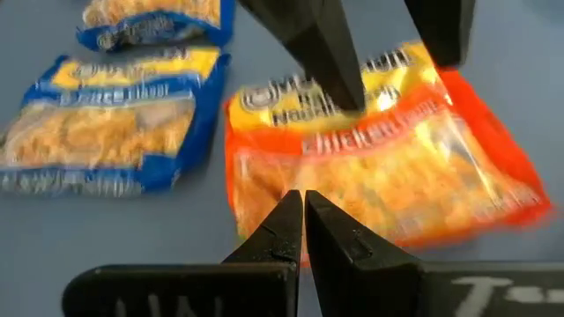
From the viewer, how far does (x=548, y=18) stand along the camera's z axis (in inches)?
8.05

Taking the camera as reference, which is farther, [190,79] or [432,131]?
[190,79]

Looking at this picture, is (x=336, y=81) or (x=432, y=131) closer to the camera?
(x=336, y=81)

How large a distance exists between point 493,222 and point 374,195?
4.7 centimetres

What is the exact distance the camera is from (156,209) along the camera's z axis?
0.166 m

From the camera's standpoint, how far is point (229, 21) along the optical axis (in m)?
0.241

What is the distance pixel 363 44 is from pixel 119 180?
0.618ft

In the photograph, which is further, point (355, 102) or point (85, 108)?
point (85, 108)

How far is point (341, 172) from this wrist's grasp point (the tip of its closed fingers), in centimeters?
2.8

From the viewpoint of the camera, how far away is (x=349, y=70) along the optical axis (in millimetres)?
102

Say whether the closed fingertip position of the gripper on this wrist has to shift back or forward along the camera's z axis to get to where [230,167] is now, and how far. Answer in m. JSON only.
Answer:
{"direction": "forward", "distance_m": 0.030}

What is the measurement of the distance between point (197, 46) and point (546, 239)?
0.253m

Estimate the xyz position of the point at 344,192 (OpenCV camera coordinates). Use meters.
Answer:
(0.028, 0.015, 0.123)

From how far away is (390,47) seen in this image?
21.0cm

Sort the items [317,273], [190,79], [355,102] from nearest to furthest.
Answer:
[317,273]
[355,102]
[190,79]

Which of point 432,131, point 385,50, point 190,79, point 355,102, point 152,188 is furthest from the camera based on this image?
point 385,50

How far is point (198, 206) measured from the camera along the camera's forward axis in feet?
0.538

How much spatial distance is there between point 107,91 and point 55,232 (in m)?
0.090

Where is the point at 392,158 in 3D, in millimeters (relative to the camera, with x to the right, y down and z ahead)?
(51, 1, 128)

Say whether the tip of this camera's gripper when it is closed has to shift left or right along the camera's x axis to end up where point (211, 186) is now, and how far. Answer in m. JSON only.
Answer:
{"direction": "left", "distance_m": 0.050}

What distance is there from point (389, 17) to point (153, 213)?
0.225 meters

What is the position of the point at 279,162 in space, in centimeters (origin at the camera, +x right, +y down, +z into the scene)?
(0.1, 0.3, 13.5)

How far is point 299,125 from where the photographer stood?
0.145m

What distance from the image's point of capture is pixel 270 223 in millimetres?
77

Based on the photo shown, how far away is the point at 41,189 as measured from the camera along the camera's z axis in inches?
6.81

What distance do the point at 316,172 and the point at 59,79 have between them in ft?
0.675

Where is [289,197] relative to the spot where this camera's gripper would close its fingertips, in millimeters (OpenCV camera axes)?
(-7, -5, -12)
